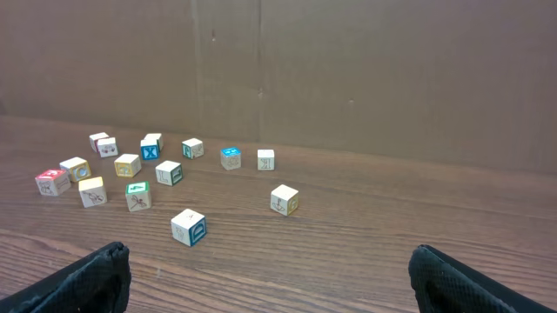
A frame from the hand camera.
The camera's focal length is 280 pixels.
Moving the pale cube near (53,181) over to the block near (188,225) requires a horizontal shift in the frame to the right.
Measured against the white cube near (91,186), the block near (188,225) falls to the right in the image.
